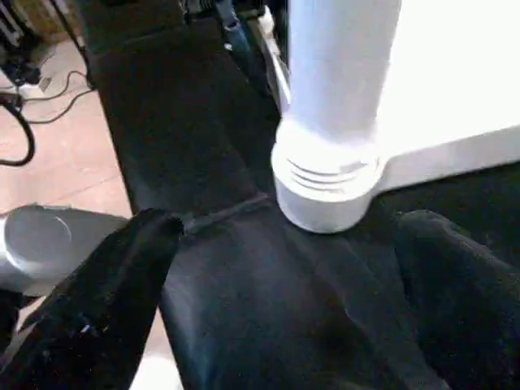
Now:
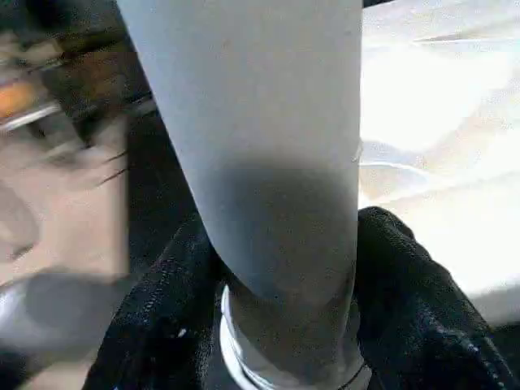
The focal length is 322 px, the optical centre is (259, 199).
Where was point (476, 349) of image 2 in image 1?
on the gripper
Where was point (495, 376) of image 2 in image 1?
on the gripper
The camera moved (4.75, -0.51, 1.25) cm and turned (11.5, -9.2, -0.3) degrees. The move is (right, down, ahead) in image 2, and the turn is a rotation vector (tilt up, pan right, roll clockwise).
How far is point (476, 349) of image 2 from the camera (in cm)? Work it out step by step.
Match in image 1: it moves with the camera, so can't triangulate
Depth: about 5.6 cm
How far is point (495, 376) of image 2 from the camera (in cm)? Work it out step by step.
Match in image 1: it moves with the camera, so can't triangulate
Depth: about 5.3 cm
